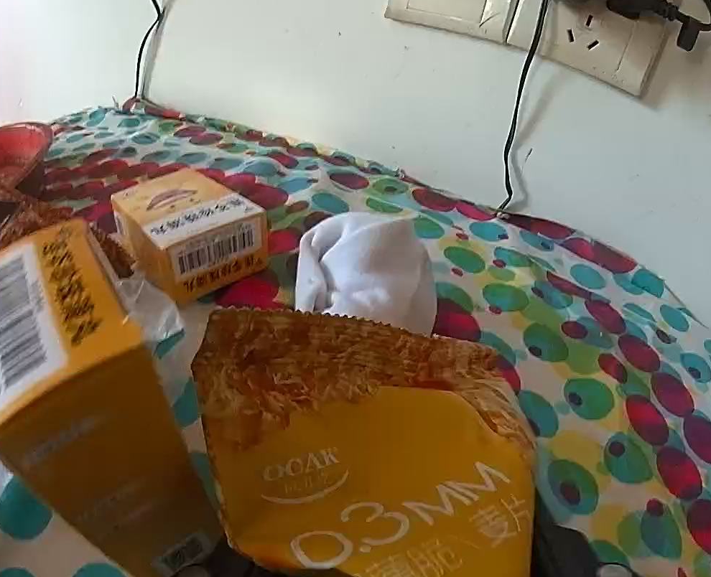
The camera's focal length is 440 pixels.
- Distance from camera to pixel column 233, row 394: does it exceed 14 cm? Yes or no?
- No.
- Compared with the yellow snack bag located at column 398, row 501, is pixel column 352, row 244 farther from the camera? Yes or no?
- Yes.
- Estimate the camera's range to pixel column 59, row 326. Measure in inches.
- About 2.3 in.
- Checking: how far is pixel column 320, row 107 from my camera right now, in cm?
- About 33.4 cm.
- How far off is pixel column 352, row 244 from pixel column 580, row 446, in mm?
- About 118 mm.
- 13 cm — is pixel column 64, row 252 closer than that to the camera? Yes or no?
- Yes.
